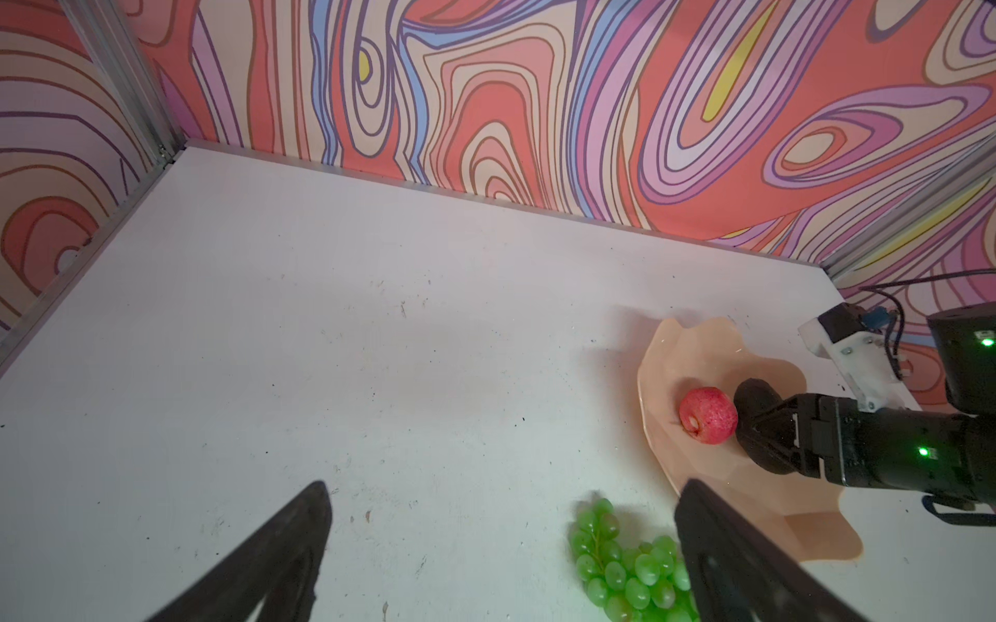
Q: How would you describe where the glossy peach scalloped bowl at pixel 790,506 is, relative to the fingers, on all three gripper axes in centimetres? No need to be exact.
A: 31 centimetres to the right, 25 centimetres down and 17 centimetres forward
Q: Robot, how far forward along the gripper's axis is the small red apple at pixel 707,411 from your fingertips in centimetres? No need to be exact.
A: ~22 centimetres
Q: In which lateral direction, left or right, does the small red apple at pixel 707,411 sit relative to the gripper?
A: Right
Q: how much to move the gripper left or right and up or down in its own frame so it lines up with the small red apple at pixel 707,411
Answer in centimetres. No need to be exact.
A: 22 centimetres to the right and 17 centimetres down
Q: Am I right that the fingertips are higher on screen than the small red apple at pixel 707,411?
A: No
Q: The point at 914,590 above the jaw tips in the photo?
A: No
